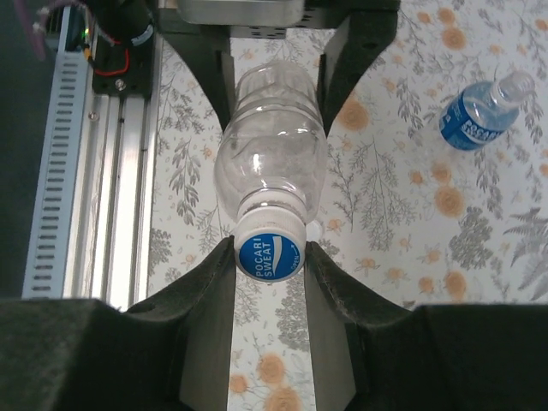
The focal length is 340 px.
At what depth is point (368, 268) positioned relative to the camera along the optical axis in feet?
1.345

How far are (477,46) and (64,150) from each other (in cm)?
60.2

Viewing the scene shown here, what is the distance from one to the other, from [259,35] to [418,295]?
34.5cm

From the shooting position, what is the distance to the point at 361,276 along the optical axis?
0.407 metres

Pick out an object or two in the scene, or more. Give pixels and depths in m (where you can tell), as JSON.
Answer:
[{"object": "blue-topped cap", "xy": [271, 258], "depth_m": 0.139}, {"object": "clear bottle", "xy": [272, 145]}]

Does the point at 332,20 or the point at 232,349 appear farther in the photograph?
the point at 332,20

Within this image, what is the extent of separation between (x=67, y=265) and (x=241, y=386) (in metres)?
0.377

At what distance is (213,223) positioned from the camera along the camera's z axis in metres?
0.401

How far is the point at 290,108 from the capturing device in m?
0.183

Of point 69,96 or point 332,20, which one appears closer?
point 332,20

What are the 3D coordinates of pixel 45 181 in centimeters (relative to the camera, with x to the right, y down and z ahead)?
(-26.8, -2.7, 38.8)

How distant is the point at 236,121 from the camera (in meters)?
0.186

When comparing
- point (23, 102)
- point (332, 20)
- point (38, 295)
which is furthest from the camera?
point (23, 102)

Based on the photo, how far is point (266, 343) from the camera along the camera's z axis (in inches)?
14.73

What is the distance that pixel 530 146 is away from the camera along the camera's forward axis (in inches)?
18.94

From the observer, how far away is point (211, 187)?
0.410m

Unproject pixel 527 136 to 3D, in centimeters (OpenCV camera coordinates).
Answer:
(36.5, -9.8, 48.5)

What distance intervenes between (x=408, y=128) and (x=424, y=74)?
94 mm
